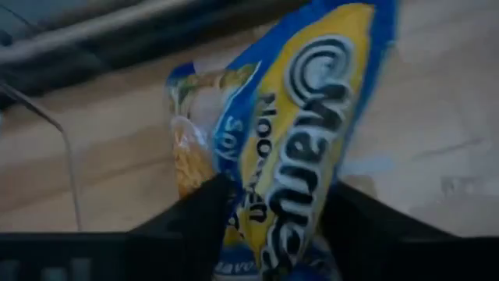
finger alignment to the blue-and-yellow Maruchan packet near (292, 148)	0.3 centimeters right, 2.7 centimeters up
